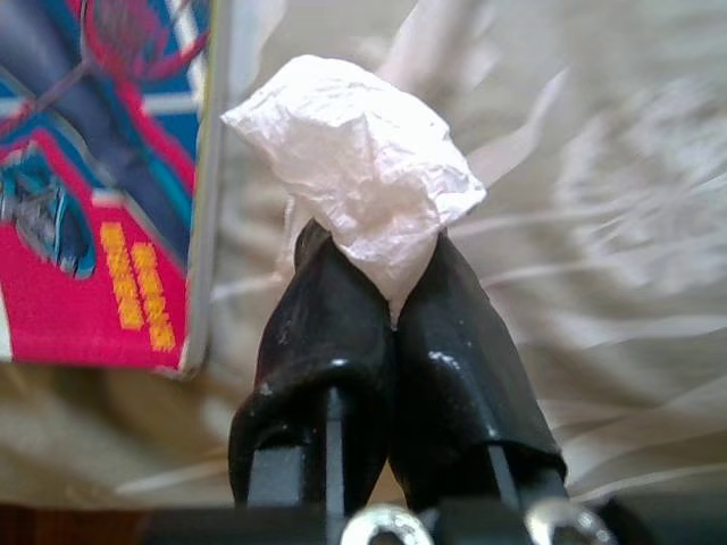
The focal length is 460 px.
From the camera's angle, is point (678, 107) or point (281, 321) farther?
point (678, 107)

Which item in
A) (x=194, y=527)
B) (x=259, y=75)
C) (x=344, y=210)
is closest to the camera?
(x=194, y=527)

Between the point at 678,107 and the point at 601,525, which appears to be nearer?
the point at 601,525

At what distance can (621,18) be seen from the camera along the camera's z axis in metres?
0.11

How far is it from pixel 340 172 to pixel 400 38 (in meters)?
0.05

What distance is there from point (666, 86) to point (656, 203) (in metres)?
0.03

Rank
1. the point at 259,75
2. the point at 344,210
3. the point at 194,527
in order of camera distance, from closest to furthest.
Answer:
the point at 194,527 → the point at 344,210 → the point at 259,75

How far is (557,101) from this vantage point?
0.11 meters

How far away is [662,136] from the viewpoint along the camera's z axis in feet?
0.37

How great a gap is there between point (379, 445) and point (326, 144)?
1.81 inches

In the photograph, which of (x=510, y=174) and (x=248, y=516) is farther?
(x=510, y=174)

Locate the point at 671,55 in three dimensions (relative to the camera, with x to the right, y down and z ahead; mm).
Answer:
(76, -52, 111)

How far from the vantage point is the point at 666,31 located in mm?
111

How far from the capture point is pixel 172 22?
110 mm

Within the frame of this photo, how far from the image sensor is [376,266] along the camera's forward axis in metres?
0.07

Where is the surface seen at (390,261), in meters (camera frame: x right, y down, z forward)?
(0.004, -0.001, 0.068)

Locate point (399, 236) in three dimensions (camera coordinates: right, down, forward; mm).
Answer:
(6, -5, 68)

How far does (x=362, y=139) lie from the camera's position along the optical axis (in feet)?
0.23

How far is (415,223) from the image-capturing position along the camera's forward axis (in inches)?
2.70

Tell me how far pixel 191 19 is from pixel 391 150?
0.238 feet

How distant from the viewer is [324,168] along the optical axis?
0.07 m

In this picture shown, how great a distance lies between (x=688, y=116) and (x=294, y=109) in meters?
0.10
